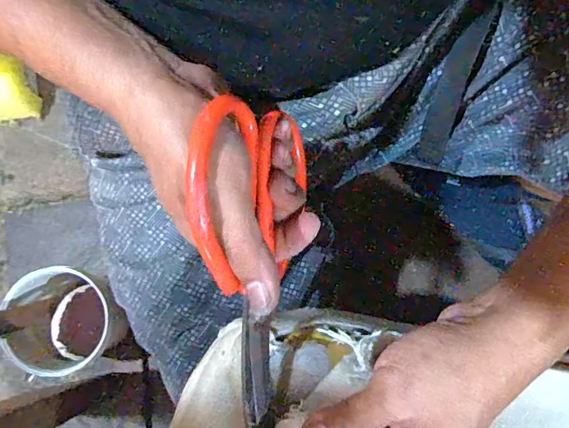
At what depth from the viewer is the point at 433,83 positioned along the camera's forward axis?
357mm

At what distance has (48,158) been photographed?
0.685 meters

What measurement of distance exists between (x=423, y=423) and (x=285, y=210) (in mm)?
137

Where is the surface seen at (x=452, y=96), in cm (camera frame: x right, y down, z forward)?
(13.1, -9.1, 35.2)

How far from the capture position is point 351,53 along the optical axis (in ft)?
1.040

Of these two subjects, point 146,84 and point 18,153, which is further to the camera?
point 18,153

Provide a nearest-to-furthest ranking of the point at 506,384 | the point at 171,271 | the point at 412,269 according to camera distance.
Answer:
1. the point at 506,384
2. the point at 171,271
3. the point at 412,269

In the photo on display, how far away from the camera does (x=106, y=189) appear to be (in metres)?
0.389

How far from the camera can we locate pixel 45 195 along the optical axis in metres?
0.679

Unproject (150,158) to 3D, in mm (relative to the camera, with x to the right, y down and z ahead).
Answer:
(-68, -28, 234)

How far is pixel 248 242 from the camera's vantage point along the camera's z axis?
22.5cm

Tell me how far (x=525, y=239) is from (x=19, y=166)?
2.384 ft

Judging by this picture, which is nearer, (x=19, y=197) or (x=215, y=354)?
(x=215, y=354)

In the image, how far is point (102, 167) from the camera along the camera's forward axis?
15.40 inches

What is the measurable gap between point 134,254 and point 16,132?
1.456 ft

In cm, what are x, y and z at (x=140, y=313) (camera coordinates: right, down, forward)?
(-12.2, 8.5, 38.7)

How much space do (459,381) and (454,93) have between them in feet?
0.740

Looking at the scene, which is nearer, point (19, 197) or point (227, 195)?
point (227, 195)

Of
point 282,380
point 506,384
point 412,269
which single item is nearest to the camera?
point 506,384

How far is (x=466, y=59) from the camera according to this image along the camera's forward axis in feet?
1.121

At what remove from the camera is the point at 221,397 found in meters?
0.286

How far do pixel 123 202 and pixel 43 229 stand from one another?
0.374 metres

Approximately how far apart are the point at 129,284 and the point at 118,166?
0.099m
